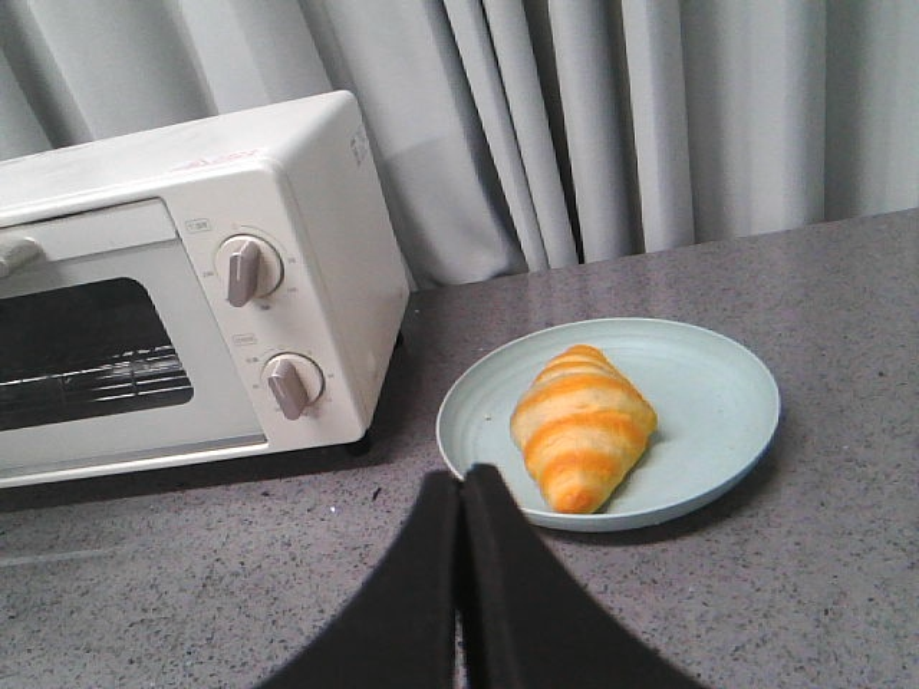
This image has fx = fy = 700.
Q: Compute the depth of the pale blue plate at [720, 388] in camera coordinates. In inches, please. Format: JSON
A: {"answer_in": 17.3}
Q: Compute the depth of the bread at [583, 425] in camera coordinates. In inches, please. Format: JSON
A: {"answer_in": 15.0}
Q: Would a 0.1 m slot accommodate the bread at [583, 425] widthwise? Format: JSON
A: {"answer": true}
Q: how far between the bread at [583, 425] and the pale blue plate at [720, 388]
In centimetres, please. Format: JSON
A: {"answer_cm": 11.2}
